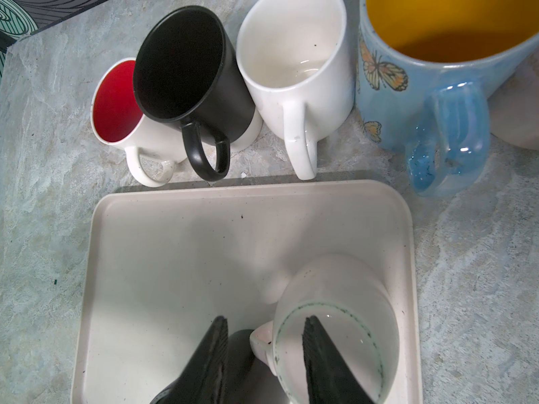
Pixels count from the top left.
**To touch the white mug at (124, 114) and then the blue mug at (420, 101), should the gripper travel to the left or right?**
Right

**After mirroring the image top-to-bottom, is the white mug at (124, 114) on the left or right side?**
Left

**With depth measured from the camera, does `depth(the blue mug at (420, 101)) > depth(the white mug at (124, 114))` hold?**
No

